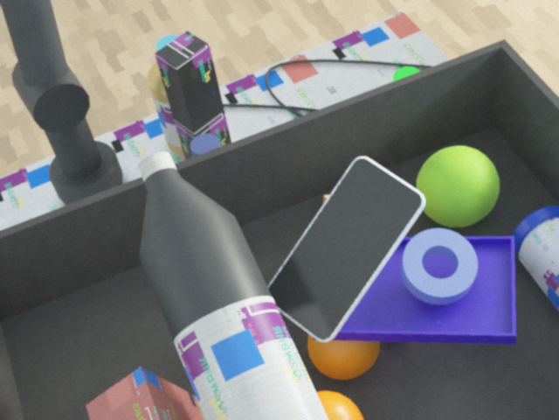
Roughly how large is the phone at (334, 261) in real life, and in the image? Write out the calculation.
Physical size ≈ 15.4 cm
Edge pixels: (294, 321), (394, 176)
Apparent size = √((394 - 294)² + (321 - 176)²) = 176 px
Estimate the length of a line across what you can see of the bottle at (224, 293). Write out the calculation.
Physical size ≈ 8.6 cm
Edge pixels: (165, 321), (262, 276)
Apparent size = √((262 - 165)² + (321 - 276)²) = 107 px
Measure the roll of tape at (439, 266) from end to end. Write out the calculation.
Physical size ≈ 6.5 cm
Edge pixels: (404, 249), (472, 283)
Apparent size = √((472 - 404)² + (283 - 249)²) = 76 px
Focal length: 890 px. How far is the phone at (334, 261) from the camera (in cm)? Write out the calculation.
Depth = focal length × physical size / apparent size = 890 × 15.4 / 176 = 77.9 cm
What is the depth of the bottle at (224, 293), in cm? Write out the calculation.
Depth = focal length × physical size / apparent size = 890 × 8.6 / 107 = 71.5 cm
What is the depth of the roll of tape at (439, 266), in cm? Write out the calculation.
Depth = focal length × physical size / apparent size = 890 × 6.5 / 76 = 76.1 cm
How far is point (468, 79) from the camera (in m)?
0.942
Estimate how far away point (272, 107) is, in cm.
107.8
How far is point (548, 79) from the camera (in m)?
2.153
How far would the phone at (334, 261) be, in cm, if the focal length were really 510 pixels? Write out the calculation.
Depth = focal length × physical size / apparent size = 510 × 15.4 / 176 = 44.6 cm
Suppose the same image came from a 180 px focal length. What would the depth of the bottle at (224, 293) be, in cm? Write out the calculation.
Depth = focal length × physical size / apparent size = 180 × 8.6 / 107 = 14.5 cm
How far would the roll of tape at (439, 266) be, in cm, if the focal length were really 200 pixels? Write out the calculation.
Depth = focal length × physical size / apparent size = 200 × 6.5 / 76 = 17.1 cm
